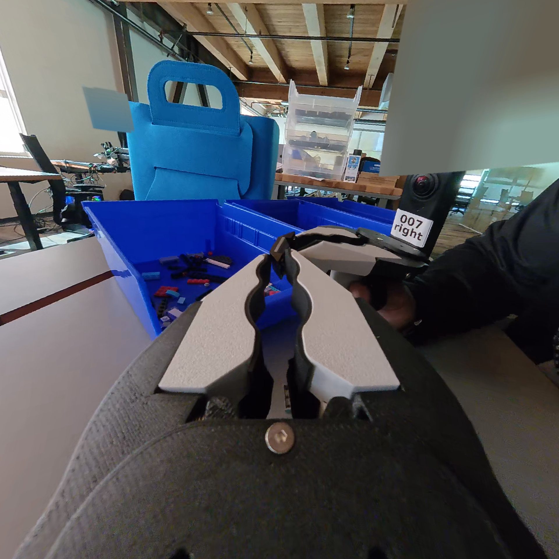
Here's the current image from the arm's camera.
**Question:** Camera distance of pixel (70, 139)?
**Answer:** 339.2 centimeters.

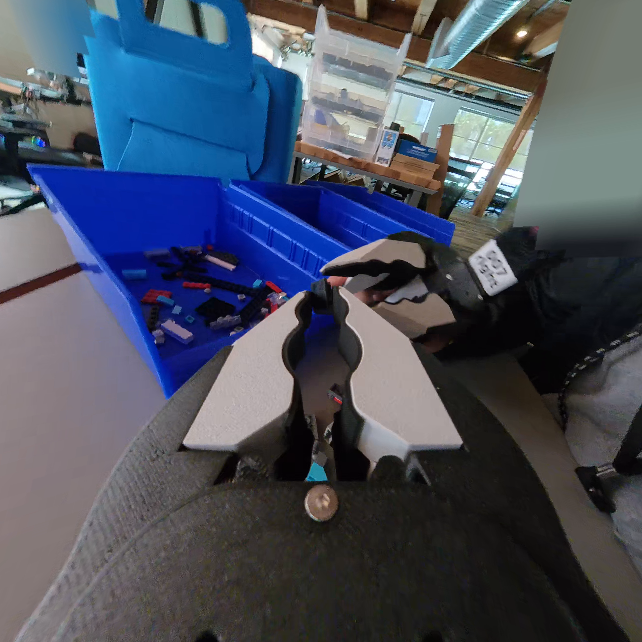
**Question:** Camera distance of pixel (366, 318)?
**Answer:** 10.8 centimeters.

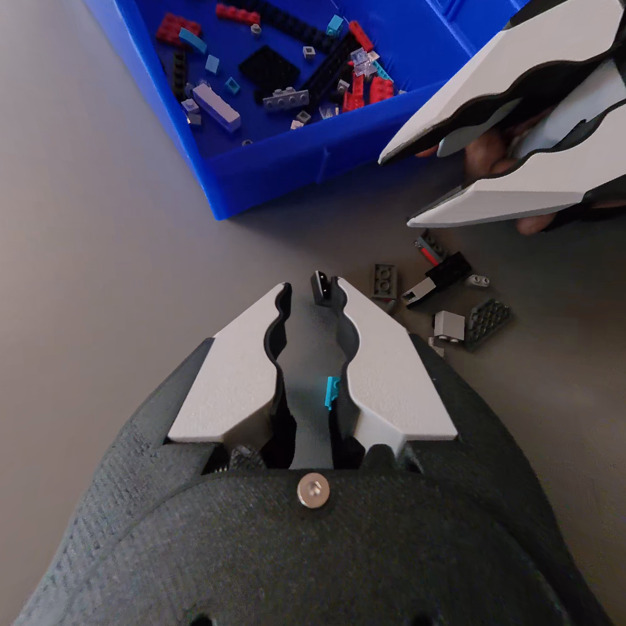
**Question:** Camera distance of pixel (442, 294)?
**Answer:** 18.5 centimeters.

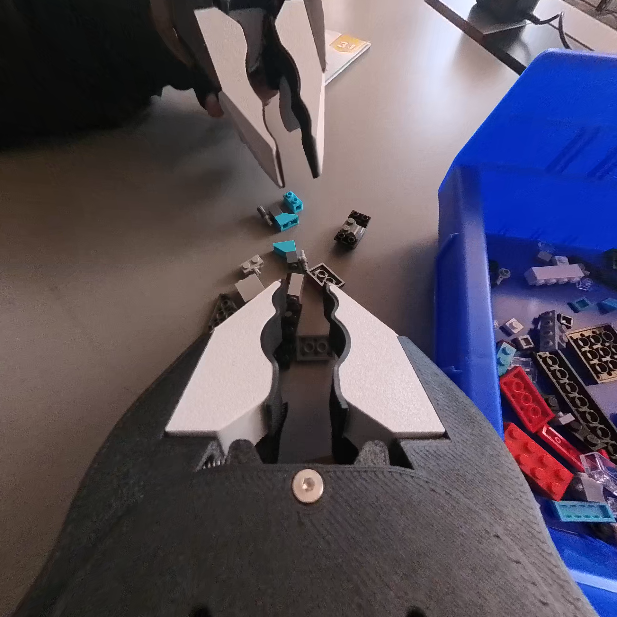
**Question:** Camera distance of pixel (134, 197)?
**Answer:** 22.5 centimeters.

